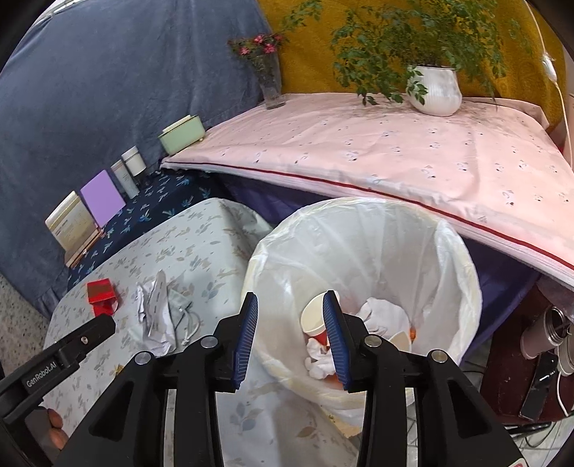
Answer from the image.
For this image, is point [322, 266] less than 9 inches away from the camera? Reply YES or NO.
NO
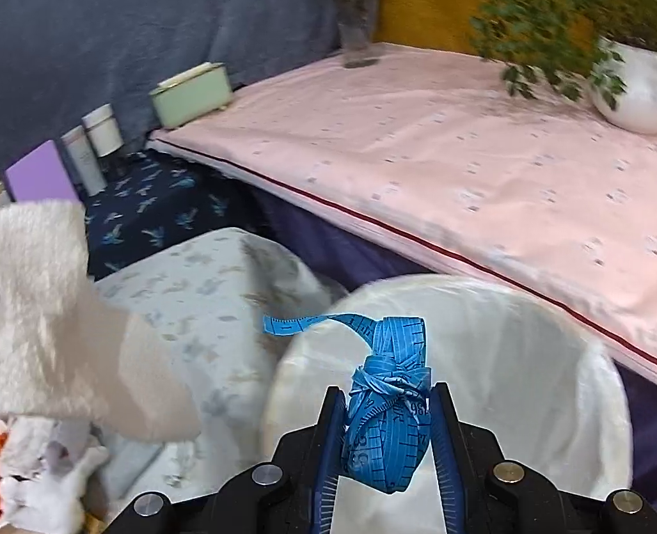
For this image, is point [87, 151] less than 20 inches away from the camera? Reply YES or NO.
NO
